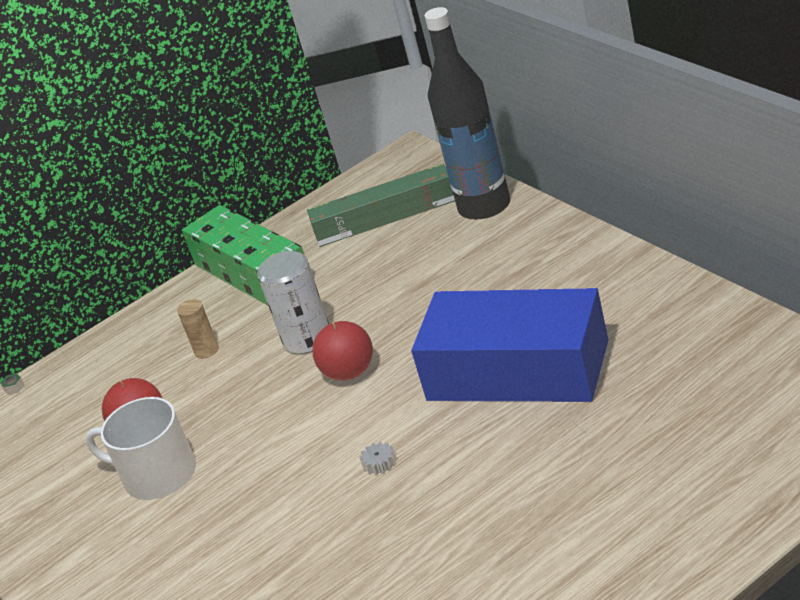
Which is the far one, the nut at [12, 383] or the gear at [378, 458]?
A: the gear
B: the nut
B
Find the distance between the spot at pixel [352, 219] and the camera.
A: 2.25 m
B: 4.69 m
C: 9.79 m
A
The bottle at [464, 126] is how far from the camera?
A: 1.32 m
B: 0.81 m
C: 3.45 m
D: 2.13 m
D
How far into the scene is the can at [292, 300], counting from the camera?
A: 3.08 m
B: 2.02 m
B
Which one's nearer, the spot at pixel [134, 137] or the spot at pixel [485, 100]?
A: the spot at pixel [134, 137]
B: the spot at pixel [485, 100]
B
